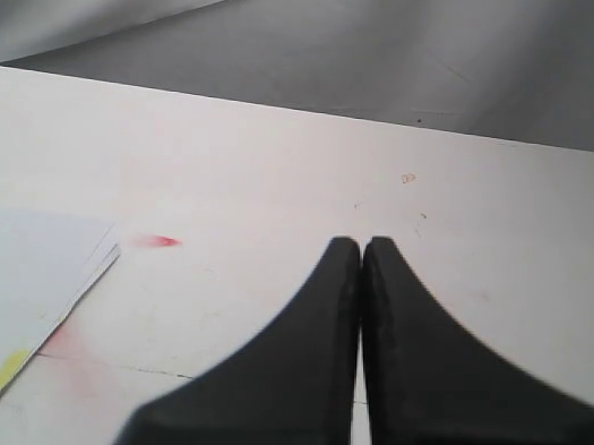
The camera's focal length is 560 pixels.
In this picture, how far from the camera is the paper @ (49, 257), in metres?
=> It's 0.396 m away.
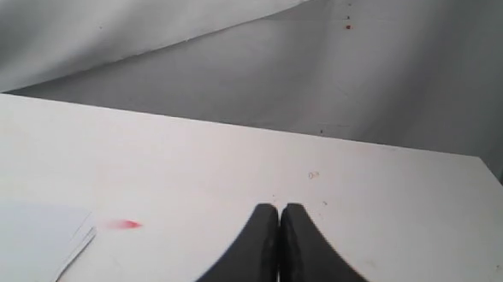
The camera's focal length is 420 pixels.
In this picture, how far from the camera is the paper @ (43, 237), in metres?
=> It's 0.397 m away.
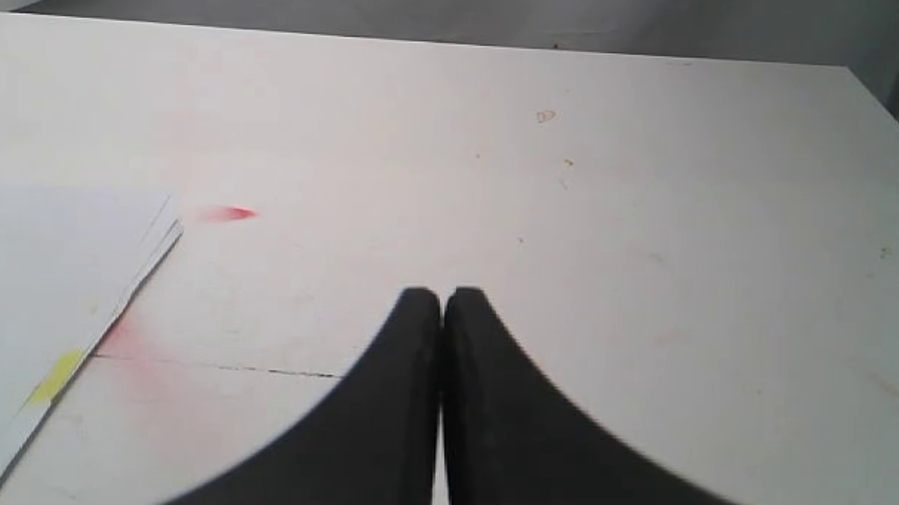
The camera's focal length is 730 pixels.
In this picture, how far from the camera is the paper @ (55, 259), in metres?
=> It's 0.395 m away.
